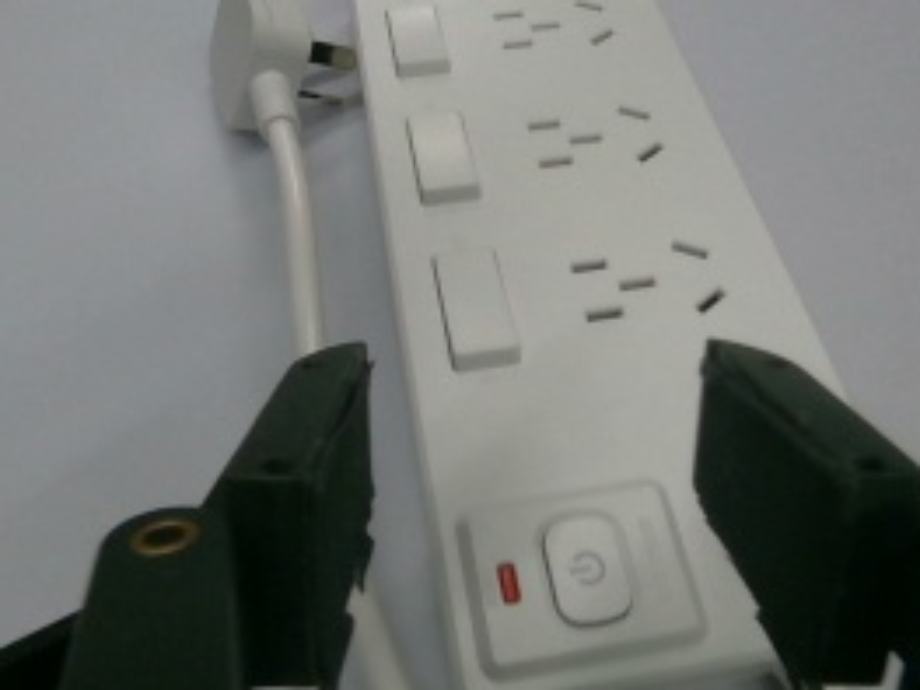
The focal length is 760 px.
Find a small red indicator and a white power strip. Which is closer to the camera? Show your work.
Small red indicator: at (501, 569), depth ≈ 13.1 cm
White power strip: at (582, 246), depth ≈ 16.9 cm
Depths: 13.1 < 16.9
Answer: small red indicator
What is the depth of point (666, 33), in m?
0.206
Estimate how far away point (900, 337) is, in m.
0.186
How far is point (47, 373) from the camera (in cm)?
18.1
